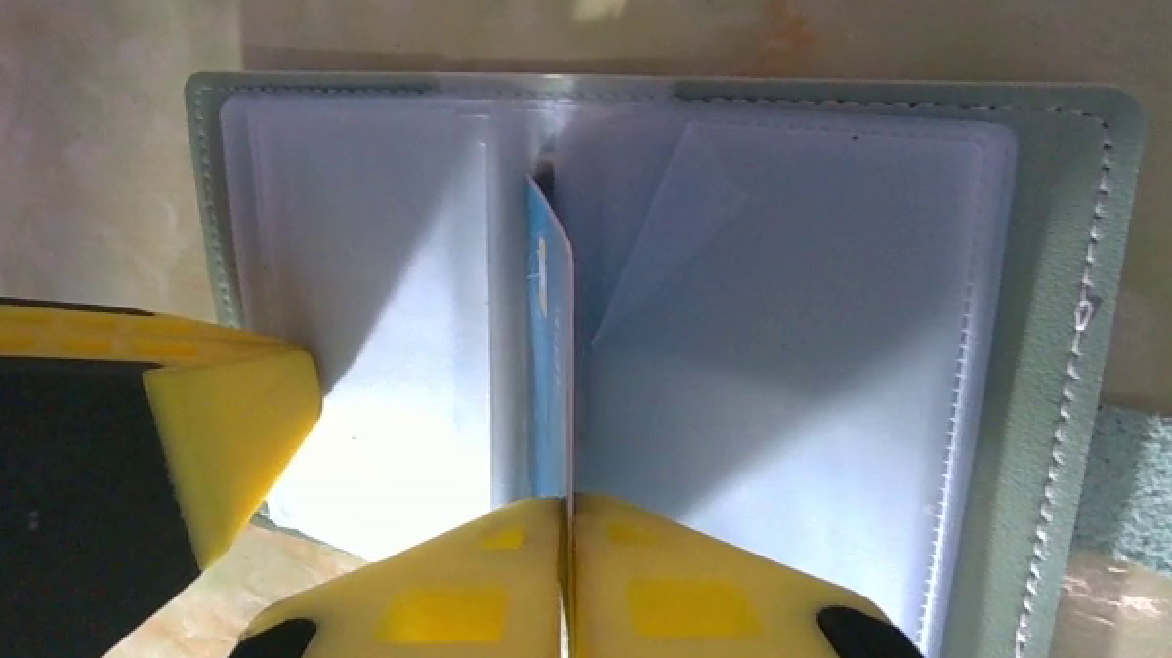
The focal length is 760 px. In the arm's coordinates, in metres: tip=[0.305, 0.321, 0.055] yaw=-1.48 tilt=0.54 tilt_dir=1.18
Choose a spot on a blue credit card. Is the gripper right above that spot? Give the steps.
Blue credit card: at (547, 332)
Spot straight below the gripper: (660, 428)
Gap right in the picture ≈ -0.017 m
Gap up in the picture ≈ 0.016 m
Picture right, in the arm's axes = (cos(yaw), sin(yaw)) = (cos(-1.48), sin(-1.48)) = (0.091, -0.996)
Picture up, in the arm's axes = (-sin(yaw), cos(yaw)) = (0.996, 0.091)
Move = gap right × picture right + gap up × picture up = -0.017 × (0.091, -0.996) + 0.016 × (0.996, 0.091) = (0.014, 0.018) m
Goal = tip + move = (0.305, 0.321) + (0.014, 0.018) = (0.319, 0.339) m
Distance to move = √(0.014² + 0.018²) = 0.023 m
Lined up (within 0.02 m)? 0.023 ≥ 0.02, so no
